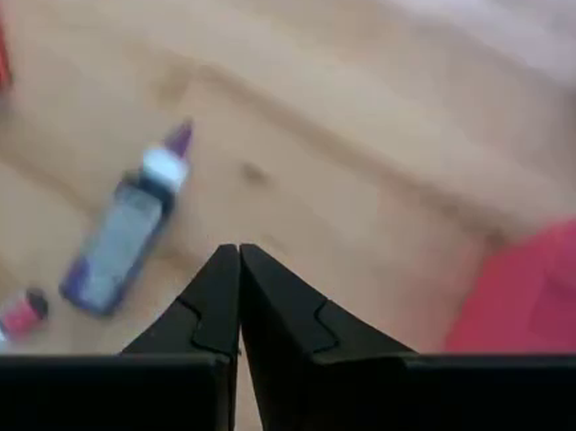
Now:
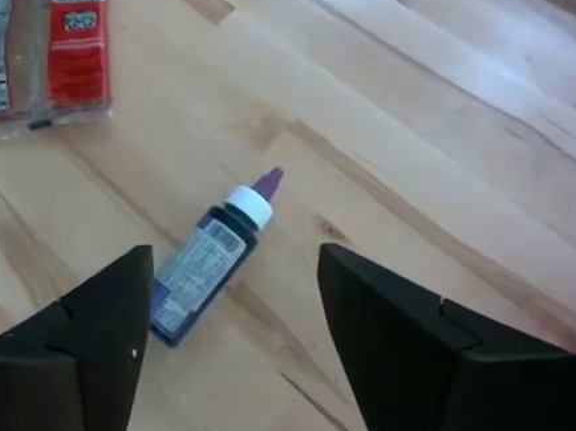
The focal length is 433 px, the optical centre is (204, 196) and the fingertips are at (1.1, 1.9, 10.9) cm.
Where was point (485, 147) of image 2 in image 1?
[411, 62]
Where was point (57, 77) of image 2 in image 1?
out of view
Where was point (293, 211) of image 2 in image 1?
[215, 160]
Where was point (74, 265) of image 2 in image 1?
[8, 255]
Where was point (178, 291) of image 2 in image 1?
[103, 265]
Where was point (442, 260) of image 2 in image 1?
[364, 186]
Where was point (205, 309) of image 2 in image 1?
[136, 278]
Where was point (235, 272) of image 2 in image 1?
[161, 235]
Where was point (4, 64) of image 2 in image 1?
out of view
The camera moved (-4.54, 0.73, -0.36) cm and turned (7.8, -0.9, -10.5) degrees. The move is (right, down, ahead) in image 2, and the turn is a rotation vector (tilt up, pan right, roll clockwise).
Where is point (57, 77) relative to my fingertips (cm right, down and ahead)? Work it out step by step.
Same point in image 1: out of view, so can't triangulate
Estimated depth: about 29.8 cm
Right of the camera = (x - centre x) * depth / focal length = (57 - 204) * 29.8 / 433 = -10.1 cm
Down from the camera = (y - centre y) * depth / focal length = (77 - 196) * 29.8 / 433 = -8.2 cm
From the fingertips = (right, down, depth) - fingertips = (-10.1, -8.2, 29.8) - (1.1, 1.9, 10.9) = (-11.2, -10.1, 18.9) cm
Is that point where the fingertips would close? no
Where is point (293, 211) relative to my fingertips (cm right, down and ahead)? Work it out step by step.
Same point in image 1: (215, 160)
Lens distortion: small
With the camera's turn undone = (215, 160) rotated by (-7.8, 0.9, 10.5) degrees = (223, 222)
Disparity in x = 223 - 293 = -70 px
Pixels from centre = 223 - 204 = 19 px
Depth = (focal length * move right - pixels from centre * move ahead) / disparity = (433 * (-4.54) - 19 * (-0.36)) / (-70) = (-1965.82 - (-6.84)) / (-70) = -1958.98 / (-70) = 28.0 cm
Right of the camera = (x - centre x) * depth / focal length = (293 - 204) * 28.0 / 433 = 5.8 cm
Down from the camera = (y - centre y) * depth / focal length = (211 - 196) * 28.0 / 433 = 1.0 cm
From the fingertips = (right, down, depth) - fingertips = (5.8, 1.0, 28.0) - (1.1, 1.9, 10.9) = (4.7, -0.9, 17.1) cm
Is that point where the fingertips would close? no
